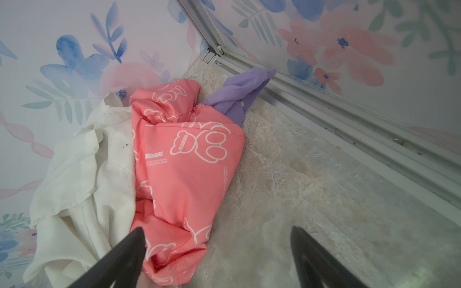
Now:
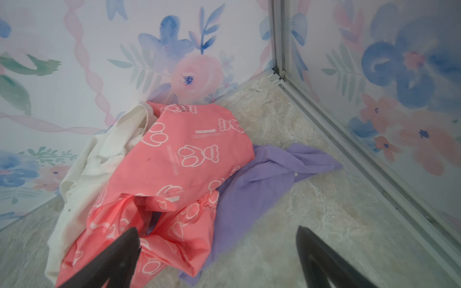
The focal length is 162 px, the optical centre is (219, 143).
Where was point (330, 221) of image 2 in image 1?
[280, 187]
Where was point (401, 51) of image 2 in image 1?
out of view
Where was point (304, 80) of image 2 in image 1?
[238, 46]
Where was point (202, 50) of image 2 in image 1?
[119, 58]
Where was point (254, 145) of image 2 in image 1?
hidden
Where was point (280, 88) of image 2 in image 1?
[216, 65]
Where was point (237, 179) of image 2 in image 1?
hidden
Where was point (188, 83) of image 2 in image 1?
[123, 97]
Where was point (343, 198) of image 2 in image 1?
[290, 154]
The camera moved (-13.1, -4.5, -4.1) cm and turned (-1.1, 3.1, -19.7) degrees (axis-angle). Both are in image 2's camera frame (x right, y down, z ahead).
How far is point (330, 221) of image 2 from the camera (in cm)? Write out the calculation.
In image 1: (280, 187)
Lens distortion: small, but non-square pixels can throw off triangulation
Estimated depth ≈ 26.0 cm
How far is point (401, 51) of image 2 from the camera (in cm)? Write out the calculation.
In image 1: out of view, so can't triangulate
Estimated depth ≈ 20.7 cm
